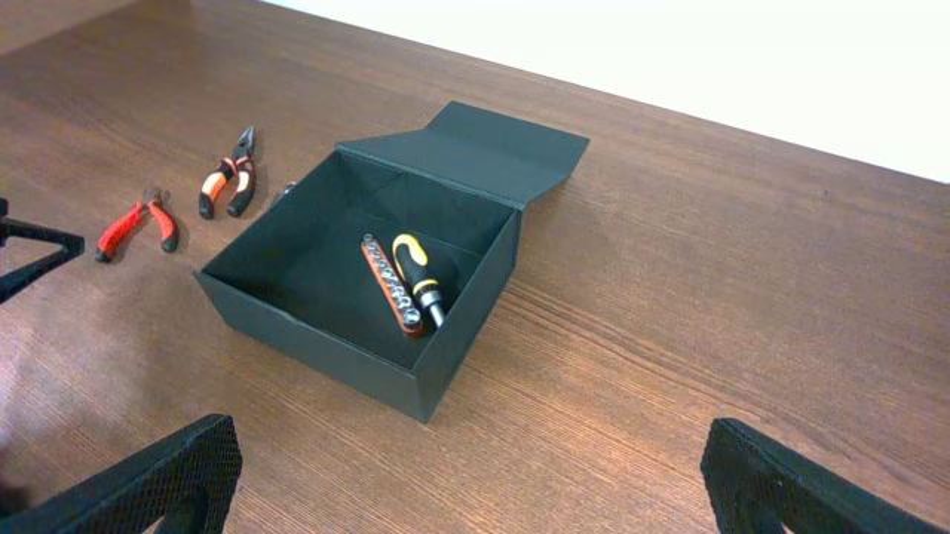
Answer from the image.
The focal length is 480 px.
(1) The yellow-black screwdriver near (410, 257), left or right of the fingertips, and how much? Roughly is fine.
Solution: left: 6cm
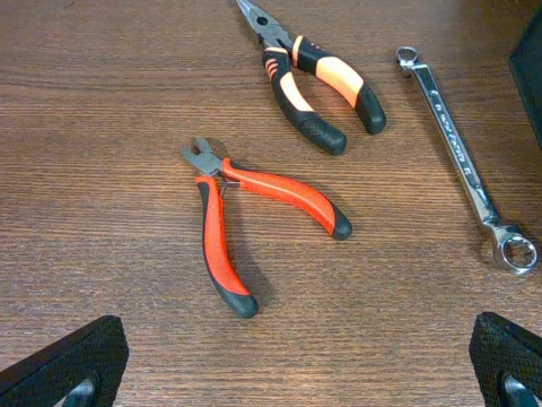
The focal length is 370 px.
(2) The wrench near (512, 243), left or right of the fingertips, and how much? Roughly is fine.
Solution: right: 11cm
